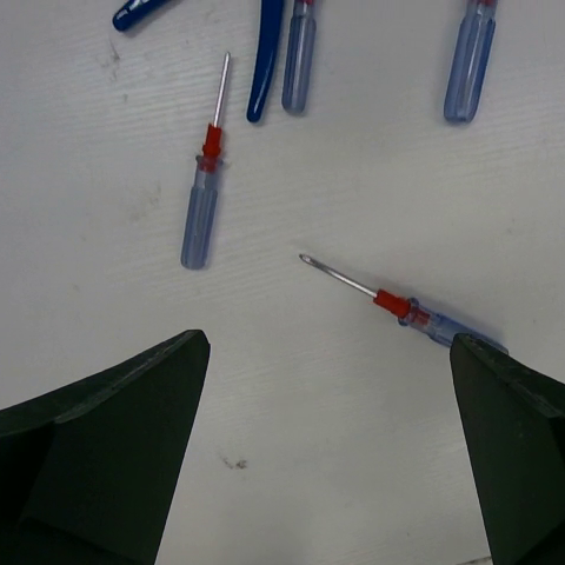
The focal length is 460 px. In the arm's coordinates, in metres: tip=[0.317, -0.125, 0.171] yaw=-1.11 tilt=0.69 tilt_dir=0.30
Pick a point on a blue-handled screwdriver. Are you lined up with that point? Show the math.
Blue-handled screwdriver: pixel (479, 22)
Where the gripper would land if lowered straight down: (306, 269)
Gap right in the image ~ 0.099 m
Gap up in the image ~ 0.144 m
Image right, in the arm's axes = (cos(yaw), sin(yaw)) = (cos(-1.11), sin(-1.11)) = (0.445, -0.896)
Image up, in the arm's axes = (-sin(yaw), cos(yaw)) = (0.896, 0.445)
Move = gap right * image right + gap up * image up = 0.099 * (0.445, -0.896) + 0.144 * (0.896, 0.445) = (0.173, -0.025) m
Target = tip + move = (0.317, -0.125) + (0.173, -0.025) = (0.490, -0.150) m
Distance to move = sqrt(0.173**2 + (-0.025)**2) = 0.175 m
Lined up (within 0.02 m)? 0.175 >= 0.02, so no
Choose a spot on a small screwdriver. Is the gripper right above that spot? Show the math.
Small screwdriver: pixel (204, 193)
Where the gripper would land if lowered straight down: (306, 269)
Gap right in the image ~ -0.061 m
Gap up in the image ~ 0.048 m
Image right, in the arm's axes = (cos(yaw), sin(yaw)) = (cos(-1.11), sin(-1.11)) = (0.445, -0.896)
Image up, in the arm's axes = (-sin(yaw), cos(yaw)) = (0.896, 0.445)
Move = gap right * image right + gap up * image up = -0.061 * (0.445, -0.896) + 0.048 * (0.896, 0.445) = (0.016, 0.076) m
Target = tip + move = (0.317, -0.125) + (0.016, 0.076) = (0.333, -0.049) m
Distance to move = sqrt(0.016**2 + 0.076**2) = 0.078 m
Lined up (within 0.02 m)? 0.078 >= 0.02, so no
